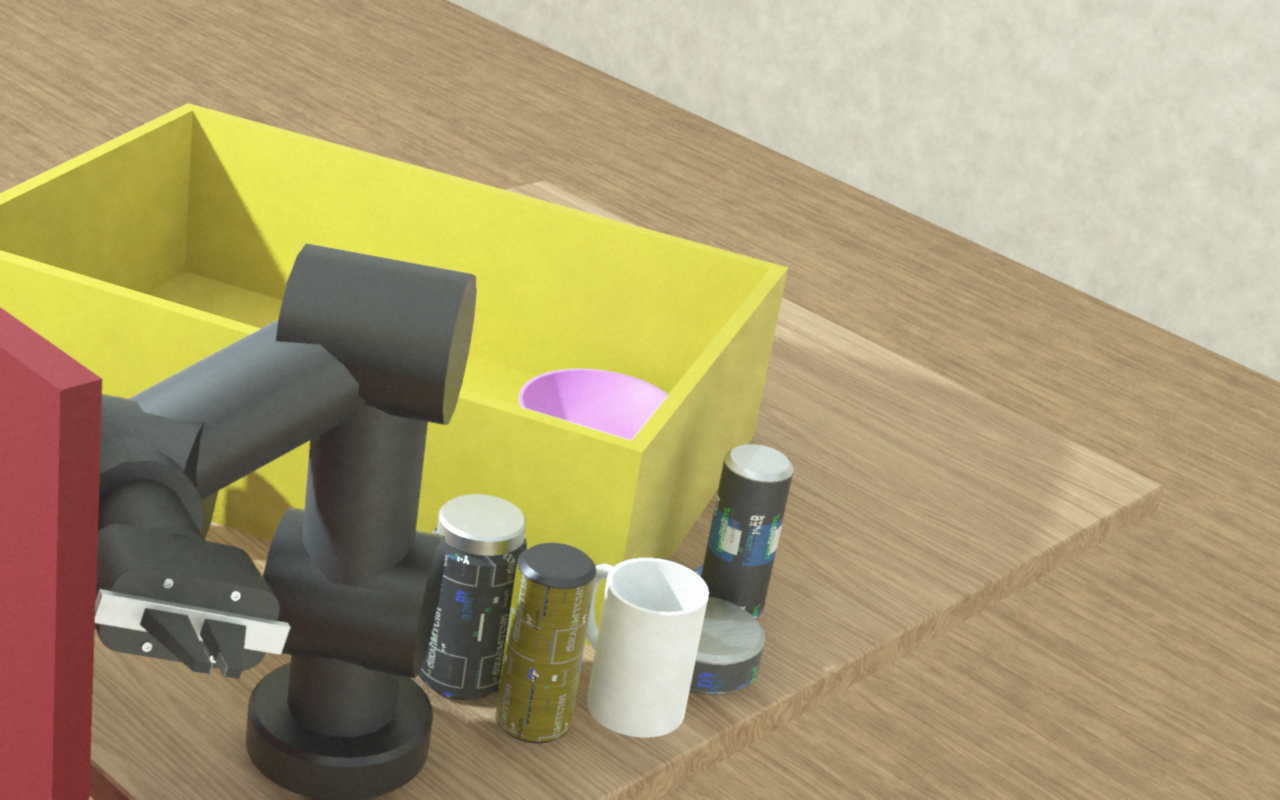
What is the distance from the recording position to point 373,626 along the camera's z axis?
3.921ft

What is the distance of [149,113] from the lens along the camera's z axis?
4.690 meters

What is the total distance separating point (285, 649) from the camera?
1.221m

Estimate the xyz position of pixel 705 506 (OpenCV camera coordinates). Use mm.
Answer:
(56, 91, 1655)

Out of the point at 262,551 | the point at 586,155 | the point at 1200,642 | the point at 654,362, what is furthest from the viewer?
the point at 586,155

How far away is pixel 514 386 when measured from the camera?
1.796 meters

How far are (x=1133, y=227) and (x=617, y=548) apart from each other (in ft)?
10.816

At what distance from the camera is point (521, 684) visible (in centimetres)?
130.6

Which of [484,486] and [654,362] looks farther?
[654,362]

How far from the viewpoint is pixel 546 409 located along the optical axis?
173.7 cm

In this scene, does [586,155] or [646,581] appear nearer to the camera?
[646,581]

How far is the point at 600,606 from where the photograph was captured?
1428 mm

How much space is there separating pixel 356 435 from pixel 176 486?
0.419 ft

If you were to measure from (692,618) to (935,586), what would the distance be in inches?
13.60

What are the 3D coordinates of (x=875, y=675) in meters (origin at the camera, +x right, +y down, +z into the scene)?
(0.365, 0.427, 3.011)

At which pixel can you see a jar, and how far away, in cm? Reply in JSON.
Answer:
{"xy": [474, 595], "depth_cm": 131.4}

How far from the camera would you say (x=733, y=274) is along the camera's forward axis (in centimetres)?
171.7

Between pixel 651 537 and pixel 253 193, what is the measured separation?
608mm
